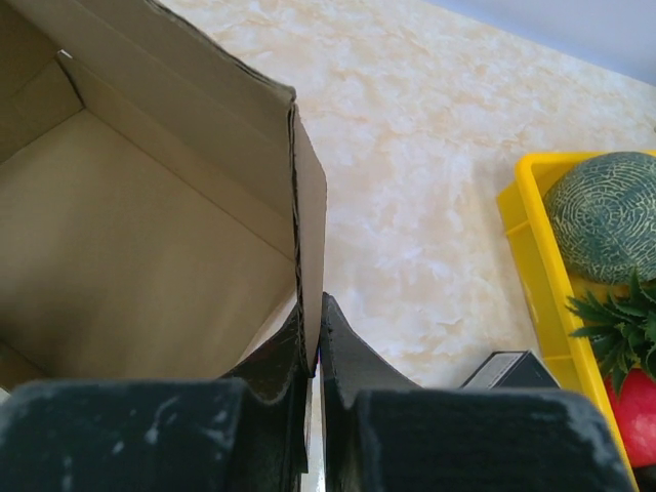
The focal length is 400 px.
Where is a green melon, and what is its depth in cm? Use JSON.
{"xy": [600, 205], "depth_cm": 33.1}
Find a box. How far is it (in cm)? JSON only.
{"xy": [504, 369], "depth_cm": 32.6}
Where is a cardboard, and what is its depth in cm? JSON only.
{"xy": [162, 179], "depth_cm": 35.0}
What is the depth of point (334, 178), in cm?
39.1
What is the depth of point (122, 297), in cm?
31.5
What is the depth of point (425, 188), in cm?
41.2
